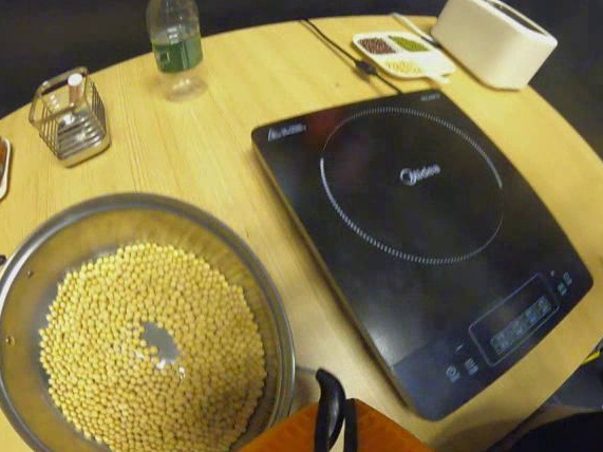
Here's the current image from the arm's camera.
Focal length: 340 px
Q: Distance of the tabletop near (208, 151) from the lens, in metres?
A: 0.36
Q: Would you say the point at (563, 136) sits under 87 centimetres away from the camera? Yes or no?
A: yes
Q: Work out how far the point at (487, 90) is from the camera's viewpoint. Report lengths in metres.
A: 0.47
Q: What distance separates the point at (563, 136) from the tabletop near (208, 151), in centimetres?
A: 56
